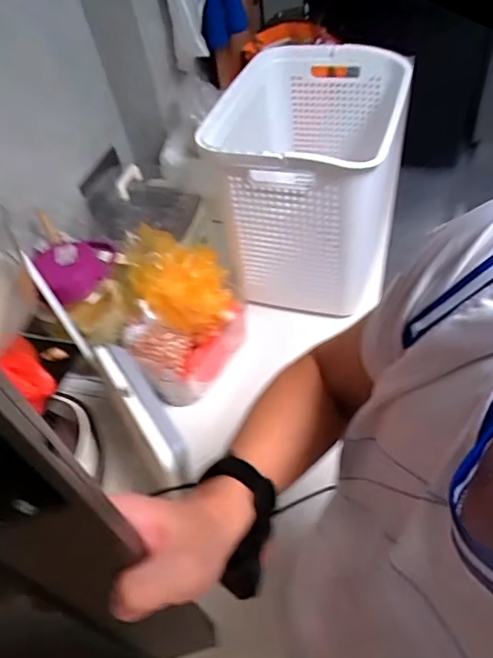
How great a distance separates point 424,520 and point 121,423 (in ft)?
2.25

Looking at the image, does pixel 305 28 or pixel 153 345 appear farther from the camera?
pixel 305 28

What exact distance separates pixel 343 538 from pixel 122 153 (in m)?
0.98

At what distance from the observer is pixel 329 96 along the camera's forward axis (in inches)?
38.36

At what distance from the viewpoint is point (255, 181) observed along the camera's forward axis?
74.3 centimetres

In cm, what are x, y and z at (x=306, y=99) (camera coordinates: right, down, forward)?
(12.1, -46.4, 98.1)

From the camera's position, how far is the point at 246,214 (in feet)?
2.65

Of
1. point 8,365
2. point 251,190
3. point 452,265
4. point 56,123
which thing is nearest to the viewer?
point 452,265

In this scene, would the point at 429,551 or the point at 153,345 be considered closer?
the point at 429,551

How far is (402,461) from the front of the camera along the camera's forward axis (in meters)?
0.31

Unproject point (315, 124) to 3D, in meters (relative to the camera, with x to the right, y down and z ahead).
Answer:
(0.143, -0.426, 1.010)

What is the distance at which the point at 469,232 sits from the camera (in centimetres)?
31.5

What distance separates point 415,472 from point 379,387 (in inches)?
3.00

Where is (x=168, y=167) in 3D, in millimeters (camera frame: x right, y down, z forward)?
(-167, -346, 1037)

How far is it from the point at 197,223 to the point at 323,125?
33.5cm

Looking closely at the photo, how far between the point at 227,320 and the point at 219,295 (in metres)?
0.05

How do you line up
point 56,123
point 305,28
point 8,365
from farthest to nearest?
1. point 305,28
2. point 56,123
3. point 8,365

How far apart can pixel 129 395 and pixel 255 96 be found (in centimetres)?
59.5

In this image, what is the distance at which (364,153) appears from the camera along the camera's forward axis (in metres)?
1.02

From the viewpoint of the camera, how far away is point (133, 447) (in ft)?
2.79

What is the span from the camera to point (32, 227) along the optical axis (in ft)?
3.00

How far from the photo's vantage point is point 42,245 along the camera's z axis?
2.980 ft
